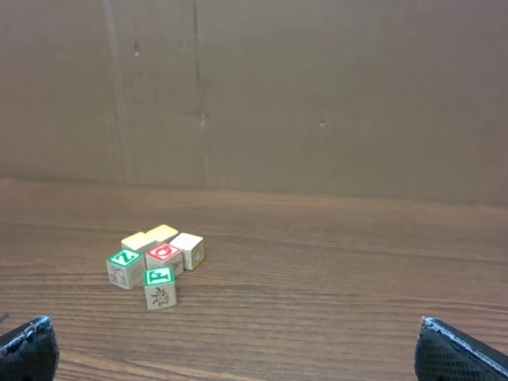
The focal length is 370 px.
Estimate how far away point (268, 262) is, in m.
0.450
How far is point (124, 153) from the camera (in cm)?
65.2
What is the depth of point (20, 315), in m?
0.376
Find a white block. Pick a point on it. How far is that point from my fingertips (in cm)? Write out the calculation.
Where the fingertips would meet: at (233, 338), depth ≈ 9.5 cm
White block: at (189, 242), depth ≈ 43.7 cm
Forward = object depth - fingertip depth = 43.7 - 9.5 = 34.2 cm
Right of the fingertips ≈ -5.2 cm
Down from the fingertips ≈ 1.3 cm
Straight-line distance = sqrt(forward^2 + right^2 + down^2) = sqrt(34.2^2 + (-5.2)^2 + 1.3^2) = 34.6 cm
